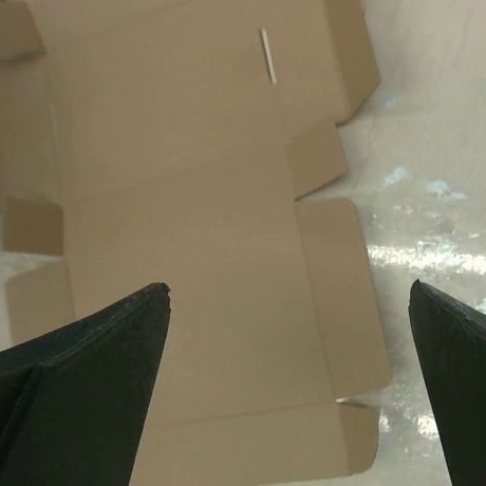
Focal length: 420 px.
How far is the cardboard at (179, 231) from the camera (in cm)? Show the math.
Actual size ≈ 33.8 cm
Opposite edges: (4, 238), (359, 224)
Apparent size = √((359 − 4)² + (238 − 224)²) = 355 px
Depth = focal length × actual size ÷ apparent size = 420 × 33.8 ÷ 355 = 40.0 cm
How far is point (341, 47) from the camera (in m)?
0.377
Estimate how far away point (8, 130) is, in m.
0.476
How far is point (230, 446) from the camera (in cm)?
38.1
